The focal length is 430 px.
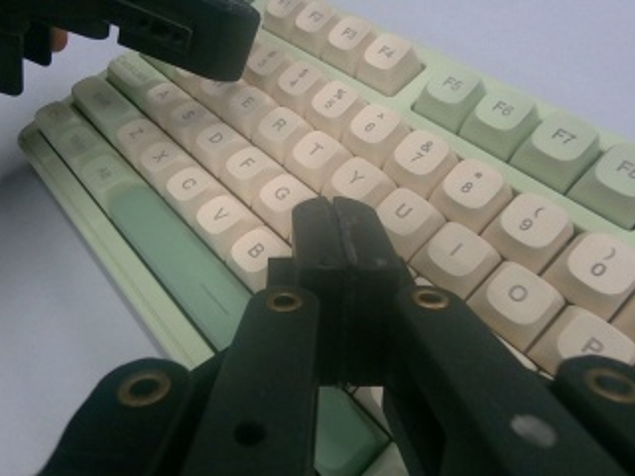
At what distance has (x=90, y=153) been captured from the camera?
0.16 m

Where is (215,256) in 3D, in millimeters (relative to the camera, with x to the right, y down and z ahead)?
(-32, 6, 134)

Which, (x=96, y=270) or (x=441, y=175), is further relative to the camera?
(x=96, y=270)

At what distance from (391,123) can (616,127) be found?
0.10 metres

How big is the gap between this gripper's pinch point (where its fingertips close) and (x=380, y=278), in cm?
3.7

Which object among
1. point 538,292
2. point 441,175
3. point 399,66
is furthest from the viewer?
point 399,66

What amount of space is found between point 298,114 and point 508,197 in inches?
3.08

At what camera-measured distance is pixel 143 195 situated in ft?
0.49

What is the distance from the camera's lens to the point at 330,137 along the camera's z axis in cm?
14.6

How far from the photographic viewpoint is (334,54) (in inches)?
6.56

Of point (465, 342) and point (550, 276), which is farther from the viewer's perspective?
point (550, 276)

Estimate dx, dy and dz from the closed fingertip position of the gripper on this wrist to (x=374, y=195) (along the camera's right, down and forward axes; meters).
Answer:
(0.013, -0.019, 0.020)

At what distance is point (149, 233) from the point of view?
0.461ft

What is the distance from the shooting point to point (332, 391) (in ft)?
0.35

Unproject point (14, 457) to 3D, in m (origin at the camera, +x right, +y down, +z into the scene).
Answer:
(-0.098, 0.071, 0.135)

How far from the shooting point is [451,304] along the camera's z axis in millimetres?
71

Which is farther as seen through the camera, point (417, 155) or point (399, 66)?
point (399, 66)

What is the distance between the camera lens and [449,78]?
0.475 feet

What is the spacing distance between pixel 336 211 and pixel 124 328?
10.3 centimetres

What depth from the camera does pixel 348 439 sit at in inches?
3.97

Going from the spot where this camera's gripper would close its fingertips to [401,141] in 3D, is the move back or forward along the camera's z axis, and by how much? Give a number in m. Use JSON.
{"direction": "forward", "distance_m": 0.024}

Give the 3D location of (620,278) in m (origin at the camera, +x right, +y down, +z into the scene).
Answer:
(0.072, 0.010, 0.106)

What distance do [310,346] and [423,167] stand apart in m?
0.09

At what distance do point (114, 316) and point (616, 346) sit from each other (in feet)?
0.50

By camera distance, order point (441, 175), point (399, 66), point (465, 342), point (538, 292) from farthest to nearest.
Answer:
1. point (399, 66)
2. point (441, 175)
3. point (538, 292)
4. point (465, 342)

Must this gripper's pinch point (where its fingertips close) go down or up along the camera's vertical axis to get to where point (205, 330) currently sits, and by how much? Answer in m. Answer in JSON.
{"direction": "down", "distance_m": 0.020}

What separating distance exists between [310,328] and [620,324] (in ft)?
0.28
